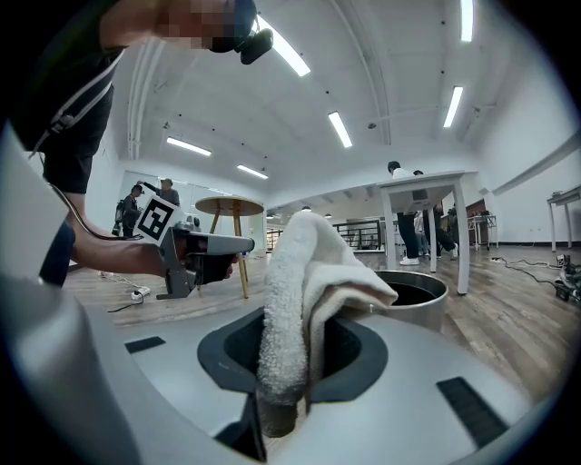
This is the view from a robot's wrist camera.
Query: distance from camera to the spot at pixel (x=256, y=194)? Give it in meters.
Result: Looks like 5.871 m.
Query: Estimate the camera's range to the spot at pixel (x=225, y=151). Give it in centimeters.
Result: Depth: 397.5 cm.
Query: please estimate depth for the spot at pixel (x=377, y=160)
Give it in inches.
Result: About 143.5 in.
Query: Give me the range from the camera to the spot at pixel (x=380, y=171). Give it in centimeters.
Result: Close to 359.5 cm.
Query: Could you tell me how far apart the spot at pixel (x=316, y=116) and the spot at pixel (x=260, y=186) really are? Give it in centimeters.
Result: Close to 382.2 cm.
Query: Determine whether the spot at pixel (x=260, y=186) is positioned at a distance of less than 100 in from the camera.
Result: nope
